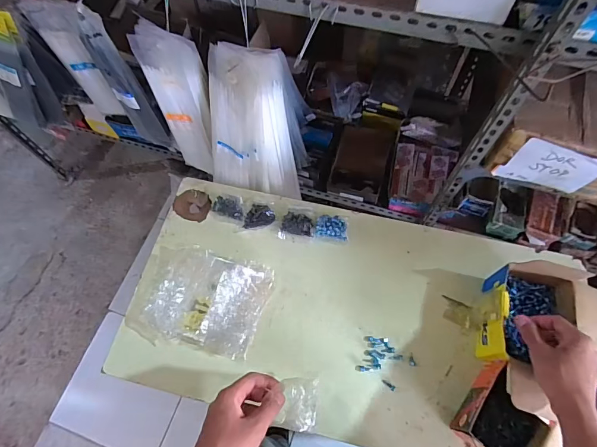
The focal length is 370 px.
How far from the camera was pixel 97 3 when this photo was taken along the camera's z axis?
1183 millimetres

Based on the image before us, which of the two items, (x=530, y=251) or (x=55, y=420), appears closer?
(x=530, y=251)

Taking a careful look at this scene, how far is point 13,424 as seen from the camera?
1.279 meters

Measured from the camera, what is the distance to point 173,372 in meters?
0.636

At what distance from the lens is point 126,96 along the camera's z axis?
2.396ft

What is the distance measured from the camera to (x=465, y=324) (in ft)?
2.097

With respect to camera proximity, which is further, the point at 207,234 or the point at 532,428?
the point at 207,234

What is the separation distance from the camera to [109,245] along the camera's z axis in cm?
154.4

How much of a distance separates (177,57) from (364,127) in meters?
0.609

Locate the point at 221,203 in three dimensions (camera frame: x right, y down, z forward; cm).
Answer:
(-15.2, -3.9, 73.9)

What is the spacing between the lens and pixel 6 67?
753 mm

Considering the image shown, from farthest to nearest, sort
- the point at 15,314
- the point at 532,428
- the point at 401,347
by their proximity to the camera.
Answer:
the point at 15,314, the point at 401,347, the point at 532,428

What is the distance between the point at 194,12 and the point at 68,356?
1.281 meters

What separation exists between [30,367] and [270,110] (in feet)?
4.477

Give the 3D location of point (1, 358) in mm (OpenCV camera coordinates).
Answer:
(-1075, 490, 1354)

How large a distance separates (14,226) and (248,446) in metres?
1.666

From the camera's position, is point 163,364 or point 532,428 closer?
point 532,428

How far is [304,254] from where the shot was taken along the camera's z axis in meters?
0.711

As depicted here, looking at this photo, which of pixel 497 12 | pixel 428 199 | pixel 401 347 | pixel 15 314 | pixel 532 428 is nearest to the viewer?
pixel 497 12

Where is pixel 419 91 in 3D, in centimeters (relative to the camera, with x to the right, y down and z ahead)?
(37.3, -40.7, 115.2)

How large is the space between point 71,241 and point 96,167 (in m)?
0.393

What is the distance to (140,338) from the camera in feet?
2.119

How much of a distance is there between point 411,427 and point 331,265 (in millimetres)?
292
